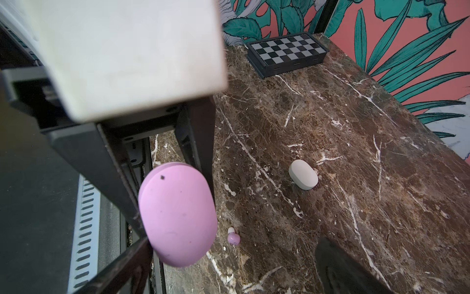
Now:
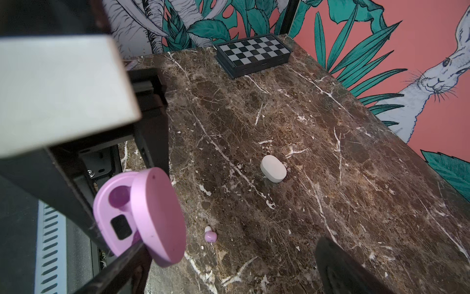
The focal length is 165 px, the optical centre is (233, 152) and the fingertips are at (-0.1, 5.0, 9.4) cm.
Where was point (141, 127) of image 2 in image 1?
[190, 114]
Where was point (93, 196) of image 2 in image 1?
[135, 184]
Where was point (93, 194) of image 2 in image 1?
[135, 183]
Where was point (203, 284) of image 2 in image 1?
[224, 286]
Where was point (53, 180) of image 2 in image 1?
[104, 164]
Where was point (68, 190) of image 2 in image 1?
[117, 176]
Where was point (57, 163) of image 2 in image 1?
[109, 146]
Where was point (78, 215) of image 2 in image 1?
[124, 203]
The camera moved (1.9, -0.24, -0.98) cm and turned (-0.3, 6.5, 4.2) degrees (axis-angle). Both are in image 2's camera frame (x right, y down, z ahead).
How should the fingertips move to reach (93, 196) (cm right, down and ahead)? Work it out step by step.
Same point in image 1: (135, 184)
Lens distortion: small
Without the rotation = (135, 184) rotated by (0.3, -6.5, -4.2) degrees = (111, 194)
Disparity in x = 111 - 93 = 18 px
Pixels from centre = 111 - 233 = -122 px
Depth = (focal length * move right - pixels from centre * move ahead) / disparity = (165 * 1.9 - (-122) * (-0.98)) / 18 = (313.5 - 119.56) / 18 = 193.94 / 18 = 10.8 cm
Right of the camera ~ -9.2 cm
Down from the camera ~ 2.7 cm
Offset = (right, down, depth) - fingertips = (-9.2, 2.7, 10.8) - (-0.1, 5.0, 9.4) = (-9.1, -2.3, 1.4) cm
Would closing now pinch that exact spot? no
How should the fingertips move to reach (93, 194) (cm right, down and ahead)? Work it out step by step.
Same point in image 1: (135, 183)
Lens distortion: small
Without the rotation = (135, 183) rotated by (0.3, -6.5, -4.2) degrees = (111, 193)
Disparity in x = 111 - 93 = 18 px
Pixels from centre = 111 - 233 = -122 px
Depth = (focal length * move right - pixels from centre * move ahead) / disparity = (165 * 1.9 - (-122) * (-0.98)) / 18 = (313.5 - 119.56) / 18 = 193.94 / 18 = 10.8 cm
Right of the camera ~ -9.2 cm
Down from the camera ~ 2.6 cm
Offset = (right, down, depth) - fingertips = (-9.2, 2.6, 10.8) - (-0.1, 5.0, 9.4) = (-9.1, -2.4, 1.4) cm
Would closing now pinch that exact spot? no
